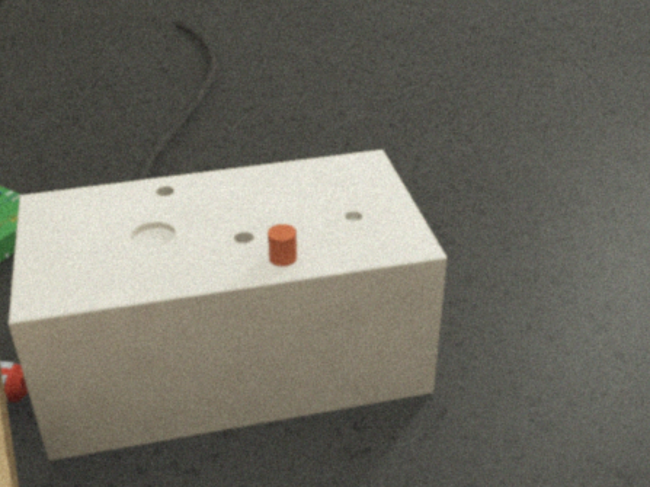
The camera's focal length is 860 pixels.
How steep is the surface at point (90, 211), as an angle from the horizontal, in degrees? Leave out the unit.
0

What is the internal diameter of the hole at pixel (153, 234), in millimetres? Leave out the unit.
18

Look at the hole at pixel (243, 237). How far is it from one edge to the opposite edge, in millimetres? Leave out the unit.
8

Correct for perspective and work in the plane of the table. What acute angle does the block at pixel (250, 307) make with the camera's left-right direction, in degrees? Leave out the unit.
14

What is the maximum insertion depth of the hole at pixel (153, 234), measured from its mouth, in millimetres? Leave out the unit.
3

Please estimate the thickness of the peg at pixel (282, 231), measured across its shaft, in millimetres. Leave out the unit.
11

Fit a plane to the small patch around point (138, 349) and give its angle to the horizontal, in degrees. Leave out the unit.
90

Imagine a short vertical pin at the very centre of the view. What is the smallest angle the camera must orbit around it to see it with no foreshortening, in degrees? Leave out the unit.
36

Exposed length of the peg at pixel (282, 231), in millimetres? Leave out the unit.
12

